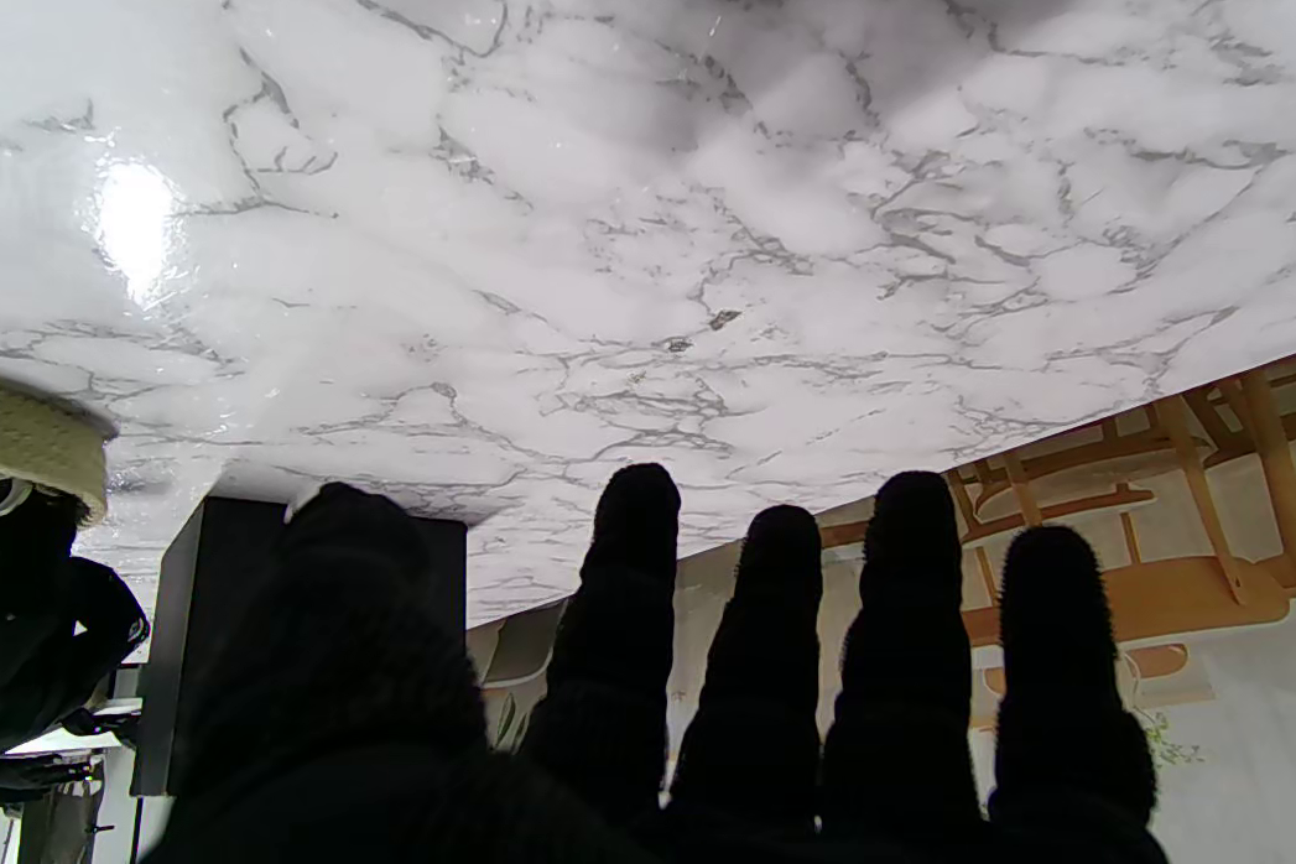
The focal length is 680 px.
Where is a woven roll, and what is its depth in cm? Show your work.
Pixel: (21, 438)
Endpoints: (13, 475), (47, 401)
Span in pixels = √((47 − 13)² + (475 − 401)²) = 81 px
Physical span ≈ 3.1 cm
Distance from the camera = focal length × physical span / span in pixels = 680 × 3.1 / 81 = 26.0 cm
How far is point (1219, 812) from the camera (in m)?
0.46
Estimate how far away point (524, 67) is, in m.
0.15
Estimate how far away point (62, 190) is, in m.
0.16
